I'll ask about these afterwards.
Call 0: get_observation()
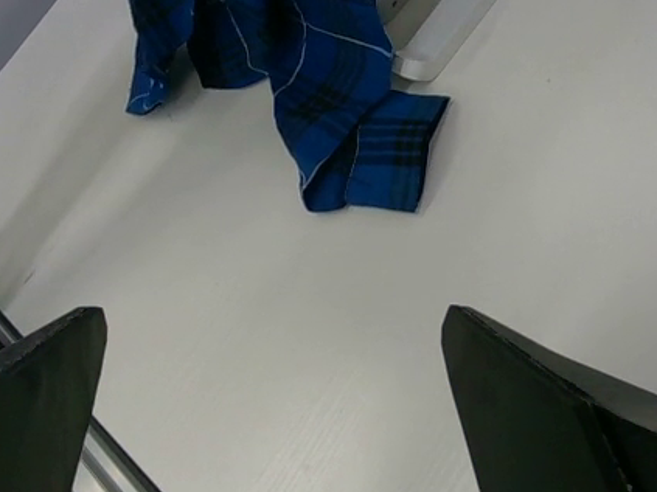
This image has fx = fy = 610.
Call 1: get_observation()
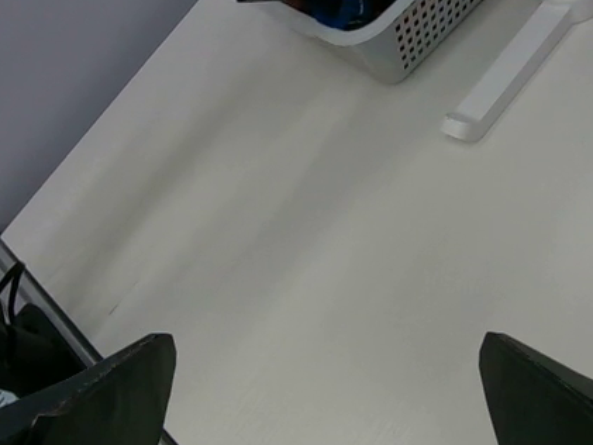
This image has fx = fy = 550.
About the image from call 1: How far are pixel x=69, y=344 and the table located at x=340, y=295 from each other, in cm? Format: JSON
{"value_cm": 31.8}
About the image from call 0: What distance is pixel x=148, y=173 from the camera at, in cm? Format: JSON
{"value_cm": 56.1}
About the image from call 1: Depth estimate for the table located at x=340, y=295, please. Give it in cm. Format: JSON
{"value_cm": 47.7}
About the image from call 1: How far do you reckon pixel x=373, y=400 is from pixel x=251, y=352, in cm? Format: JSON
{"value_cm": 12.7}
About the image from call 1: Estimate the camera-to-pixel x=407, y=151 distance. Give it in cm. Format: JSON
{"value_cm": 52.2}
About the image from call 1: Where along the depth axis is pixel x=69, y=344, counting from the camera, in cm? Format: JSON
{"value_cm": 60.2}
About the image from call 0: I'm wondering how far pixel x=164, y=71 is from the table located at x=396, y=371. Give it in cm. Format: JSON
{"value_cm": 34.0}
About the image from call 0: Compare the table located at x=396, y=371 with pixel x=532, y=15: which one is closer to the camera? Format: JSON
{"value": "table located at x=396, y=371"}
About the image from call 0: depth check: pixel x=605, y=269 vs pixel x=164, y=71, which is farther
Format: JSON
{"value": "pixel x=164, y=71"}
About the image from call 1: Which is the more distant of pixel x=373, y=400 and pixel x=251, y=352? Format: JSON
{"value": "pixel x=251, y=352"}
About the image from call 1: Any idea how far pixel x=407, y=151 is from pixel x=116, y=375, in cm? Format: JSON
{"value_cm": 44.5}
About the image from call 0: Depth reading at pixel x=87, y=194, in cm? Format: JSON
{"value_cm": 57.9}
